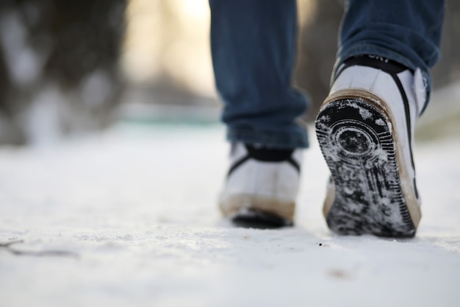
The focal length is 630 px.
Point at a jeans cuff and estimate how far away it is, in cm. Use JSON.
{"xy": [383, 54], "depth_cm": 74.0}
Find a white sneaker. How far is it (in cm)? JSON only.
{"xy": [372, 148], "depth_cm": 70.4}
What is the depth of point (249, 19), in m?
0.878
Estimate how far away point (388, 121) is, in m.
0.694
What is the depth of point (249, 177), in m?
0.896
